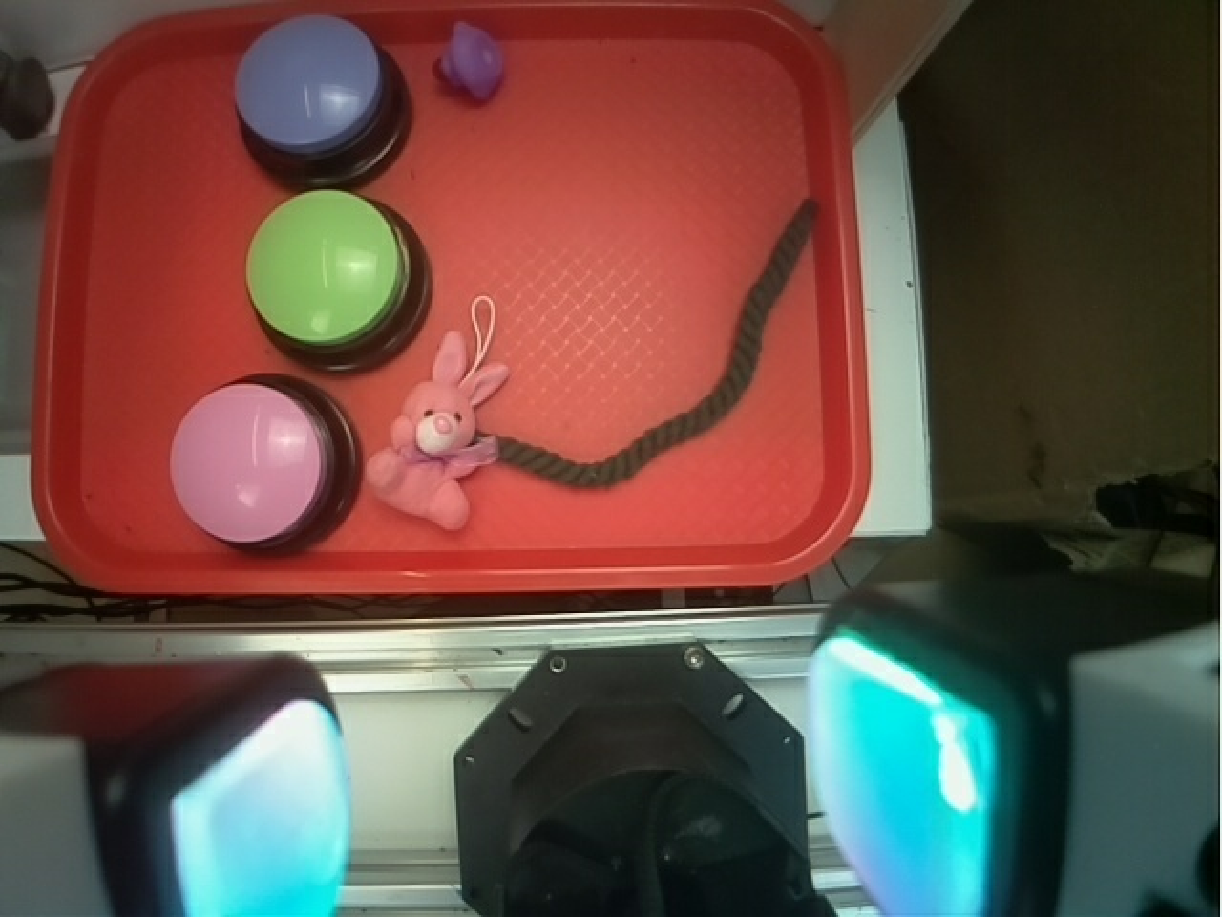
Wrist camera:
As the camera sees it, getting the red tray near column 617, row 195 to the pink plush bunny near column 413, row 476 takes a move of 0.093 m to the left, 0.144 m down and 0.044 m back.
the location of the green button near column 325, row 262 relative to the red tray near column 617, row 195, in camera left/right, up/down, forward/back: 0.135 m to the left, 0.047 m down and 0.040 m back
